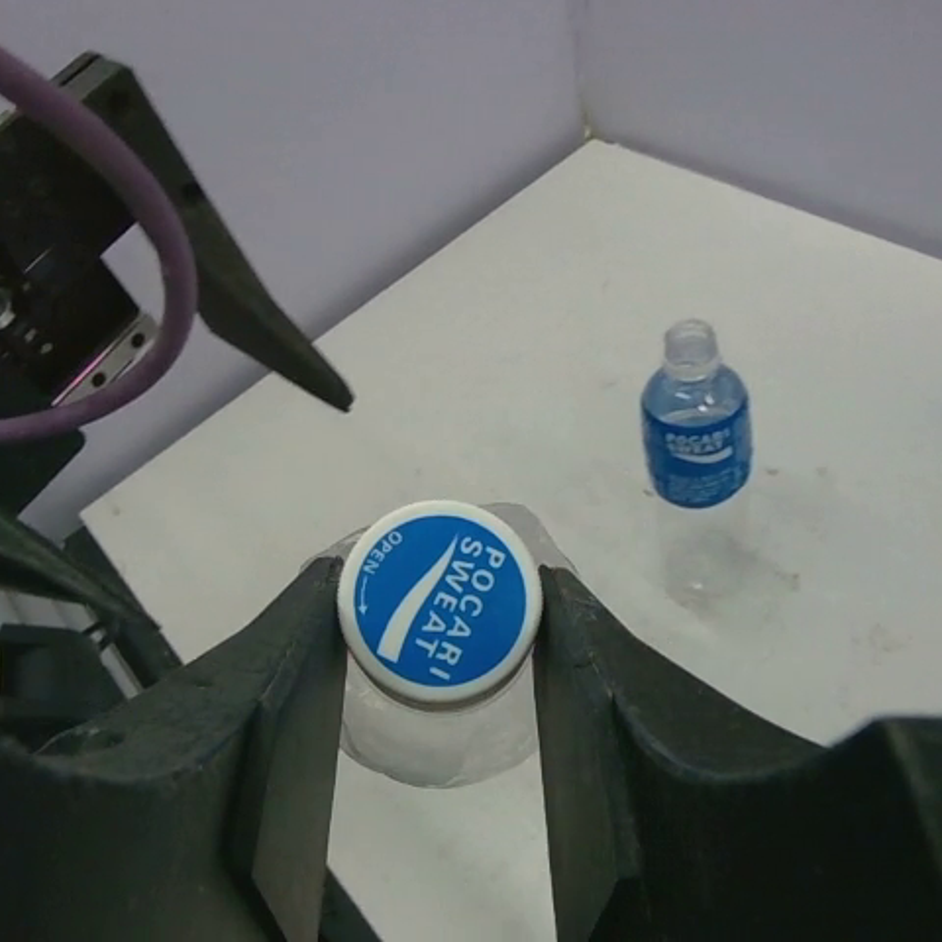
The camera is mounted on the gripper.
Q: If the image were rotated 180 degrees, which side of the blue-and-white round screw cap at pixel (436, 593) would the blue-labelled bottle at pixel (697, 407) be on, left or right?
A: left
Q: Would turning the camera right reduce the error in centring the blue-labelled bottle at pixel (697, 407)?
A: yes
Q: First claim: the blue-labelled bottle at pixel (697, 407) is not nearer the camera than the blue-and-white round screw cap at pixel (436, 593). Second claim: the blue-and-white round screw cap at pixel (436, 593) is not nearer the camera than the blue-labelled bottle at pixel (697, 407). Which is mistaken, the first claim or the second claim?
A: the second claim
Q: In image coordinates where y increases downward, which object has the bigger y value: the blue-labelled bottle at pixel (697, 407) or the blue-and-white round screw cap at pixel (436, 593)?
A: the blue-and-white round screw cap
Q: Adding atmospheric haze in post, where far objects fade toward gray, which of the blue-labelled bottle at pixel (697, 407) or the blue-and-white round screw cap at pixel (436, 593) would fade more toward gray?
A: the blue-labelled bottle
